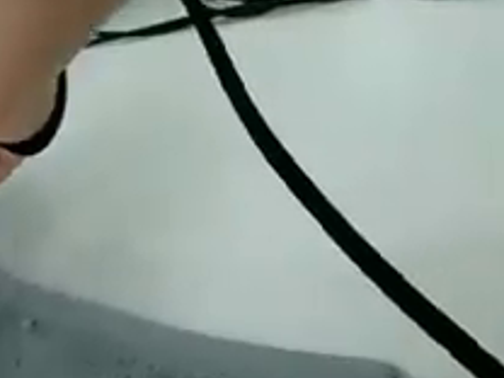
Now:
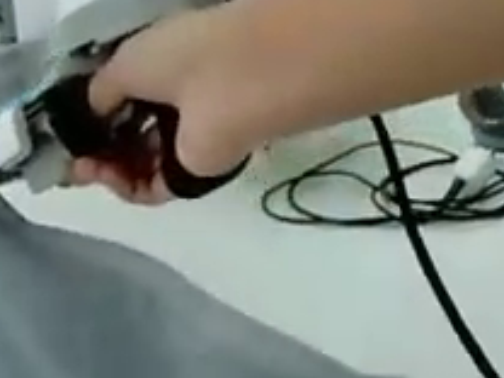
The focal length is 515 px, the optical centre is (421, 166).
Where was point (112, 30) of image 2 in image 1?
moved
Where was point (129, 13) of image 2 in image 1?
moved
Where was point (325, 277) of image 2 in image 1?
[109, 101]
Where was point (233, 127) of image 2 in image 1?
moved
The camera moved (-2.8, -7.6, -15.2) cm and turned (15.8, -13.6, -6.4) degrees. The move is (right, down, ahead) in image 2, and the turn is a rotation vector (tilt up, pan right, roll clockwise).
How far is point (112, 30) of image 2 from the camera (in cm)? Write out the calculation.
Match in image 1: it moved, so can't triangulate
Depth by eye ≈ 17.3 cm
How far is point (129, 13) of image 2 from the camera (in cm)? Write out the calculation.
Match in image 1: it moved, so can't triangulate
Depth by eye ≈ 17.4 cm
